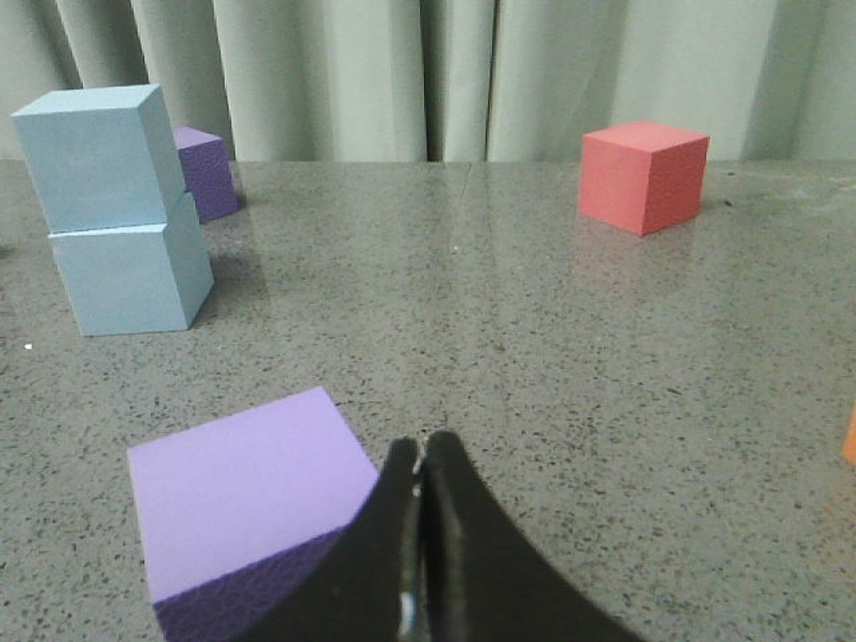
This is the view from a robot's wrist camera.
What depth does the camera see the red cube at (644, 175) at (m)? Close to 0.44 m.
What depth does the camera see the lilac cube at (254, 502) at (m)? Close to 0.17 m.
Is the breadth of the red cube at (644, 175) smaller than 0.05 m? No.
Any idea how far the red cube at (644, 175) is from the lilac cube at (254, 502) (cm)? Approximately 36 cm.
